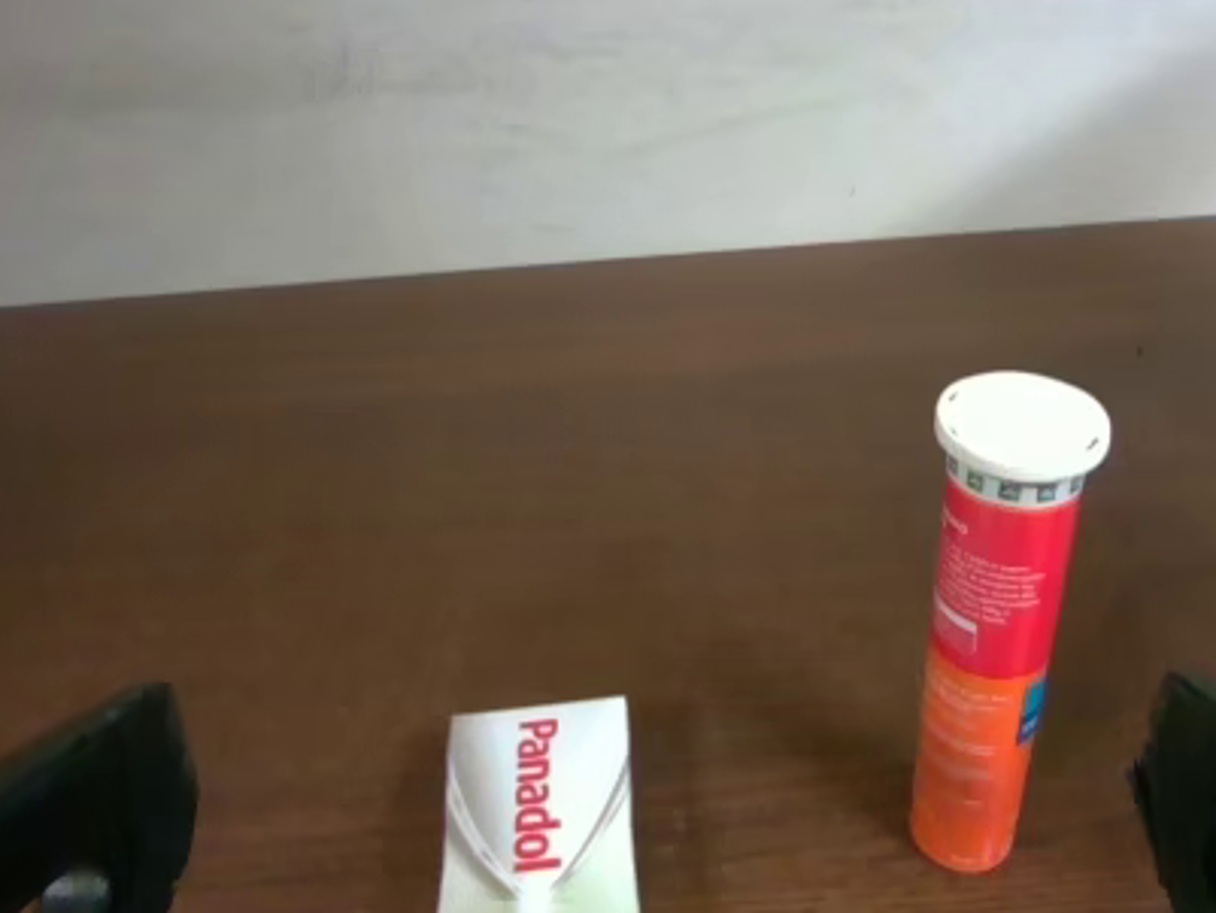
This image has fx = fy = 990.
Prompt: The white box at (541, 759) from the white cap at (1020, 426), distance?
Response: Approx. 6.0 in.

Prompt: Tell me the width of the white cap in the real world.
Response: Approx. 1.4 in.

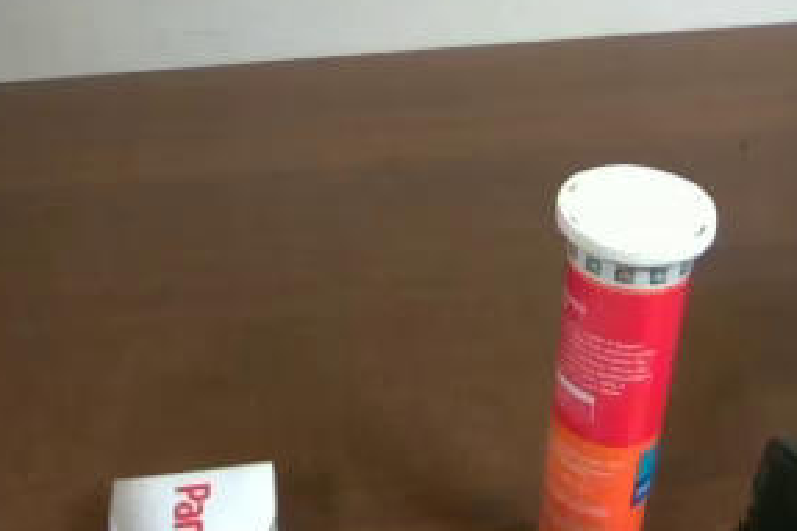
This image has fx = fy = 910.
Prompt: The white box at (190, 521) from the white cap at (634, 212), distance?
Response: Approx. 6.1 in.

